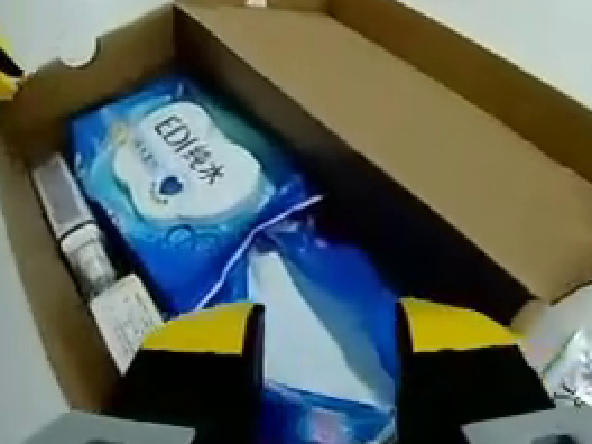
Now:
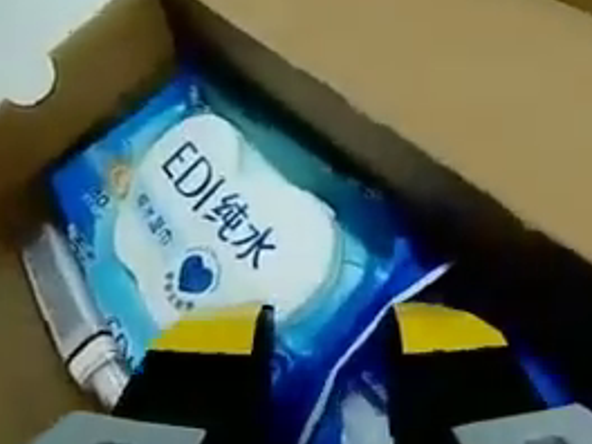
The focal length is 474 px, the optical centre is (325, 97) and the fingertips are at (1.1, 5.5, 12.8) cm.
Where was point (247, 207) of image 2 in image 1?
[210, 153]
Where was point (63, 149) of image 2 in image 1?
[81, 107]
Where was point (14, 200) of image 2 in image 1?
[41, 130]
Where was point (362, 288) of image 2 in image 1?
[271, 199]
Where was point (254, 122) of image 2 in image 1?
[219, 108]
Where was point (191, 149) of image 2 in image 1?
[176, 120]
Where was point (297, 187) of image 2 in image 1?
[241, 146]
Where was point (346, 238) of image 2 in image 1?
[266, 174]
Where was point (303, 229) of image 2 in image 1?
[242, 168]
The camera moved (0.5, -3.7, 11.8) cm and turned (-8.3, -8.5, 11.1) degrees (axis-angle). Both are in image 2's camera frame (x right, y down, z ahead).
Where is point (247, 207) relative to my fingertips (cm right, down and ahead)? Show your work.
Same point in image 1: (210, 153)
Lens distortion: small
Without the rotation = (210, 153) rotated by (8.3, 8.5, -11.1) degrees = (289, 98)
Disparity in y = 98 - 207 = -109 px
Pixels from centre = 98 - 97 = 1 px
Depth = (focal length · move down - pixels from centre · move ahead) / disparity = (474 · (-3.7) - 1 · 11.8) / (-109) = (-1753.8 - 11.8) / (-109) = -1765.6 / (-109) = 16.2 cm
Right of the camera = (x - centre x) · depth / focal length = (247 - 325) · 16.2 / 474 = -2.7 cm
Down from the camera = (y - centre y) · depth / focal length = (207 - 97) · 16.2 / 474 = 3.8 cm
Offset = (right, down, depth) - fingertips = (-2.7, 3.8, 16.2) - (1.1, 5.5, 12.8) = (-3.8, -1.7, 3.4) cm
Between the fingers? no
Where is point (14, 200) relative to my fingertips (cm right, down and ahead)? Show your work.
Same point in image 1: (41, 130)
Lens distortion: too large to triangulate
Depth ≈ 19.5 cm
Right of the camera ≈ -15.5 cm
Down from the camera ≈ 5.1 cm
Offset = (right, down, depth) - fingertips = (-15.5, 5.1, 19.5) - (1.1, 5.5, 12.8) = (-16.6, -0.4, 6.7) cm
Between the fingers? no
